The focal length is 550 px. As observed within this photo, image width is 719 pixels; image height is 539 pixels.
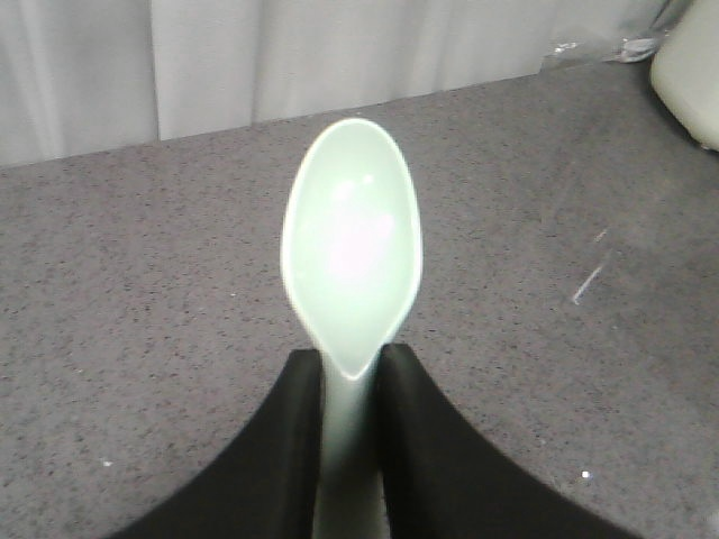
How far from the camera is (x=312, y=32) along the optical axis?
1.863 ft

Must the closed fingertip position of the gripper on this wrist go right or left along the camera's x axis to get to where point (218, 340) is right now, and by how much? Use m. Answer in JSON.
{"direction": "left", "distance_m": 0.097}

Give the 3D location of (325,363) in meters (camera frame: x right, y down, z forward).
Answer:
(-0.004, 0.025, 0.117)

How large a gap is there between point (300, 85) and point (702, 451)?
49.7cm

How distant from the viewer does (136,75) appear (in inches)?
19.87

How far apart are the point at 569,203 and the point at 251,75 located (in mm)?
358

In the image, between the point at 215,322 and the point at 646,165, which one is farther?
the point at 646,165

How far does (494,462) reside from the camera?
0.250 feet

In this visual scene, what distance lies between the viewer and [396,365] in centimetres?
10.7

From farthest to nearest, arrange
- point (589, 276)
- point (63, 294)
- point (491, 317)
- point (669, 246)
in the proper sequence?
1. point (669, 246)
2. point (589, 276)
3. point (491, 317)
4. point (63, 294)

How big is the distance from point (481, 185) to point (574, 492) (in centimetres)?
31.1

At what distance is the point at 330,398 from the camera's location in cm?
11.3

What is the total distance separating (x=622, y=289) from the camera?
530 mm

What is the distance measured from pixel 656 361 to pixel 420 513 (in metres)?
0.484

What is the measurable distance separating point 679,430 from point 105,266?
474mm

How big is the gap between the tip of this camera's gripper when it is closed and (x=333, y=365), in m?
0.008

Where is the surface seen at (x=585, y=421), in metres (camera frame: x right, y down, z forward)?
(0.186, 0.135, 0.433)

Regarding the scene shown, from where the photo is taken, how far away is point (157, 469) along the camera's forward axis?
36.2 centimetres

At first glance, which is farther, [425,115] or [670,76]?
[670,76]

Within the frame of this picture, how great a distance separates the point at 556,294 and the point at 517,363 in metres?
0.091

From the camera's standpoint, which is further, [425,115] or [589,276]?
[425,115]

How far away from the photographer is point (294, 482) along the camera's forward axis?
71mm

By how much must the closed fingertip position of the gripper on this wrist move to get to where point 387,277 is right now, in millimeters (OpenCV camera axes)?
(10, -23, 13)

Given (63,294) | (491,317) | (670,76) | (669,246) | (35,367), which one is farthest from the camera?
(670,76)

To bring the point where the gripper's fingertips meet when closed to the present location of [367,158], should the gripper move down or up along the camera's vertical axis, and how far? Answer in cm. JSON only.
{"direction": "up", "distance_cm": 5.2}

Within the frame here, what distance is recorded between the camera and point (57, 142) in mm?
512

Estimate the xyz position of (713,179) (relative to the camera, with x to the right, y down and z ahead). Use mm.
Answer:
(440, -81, 669)
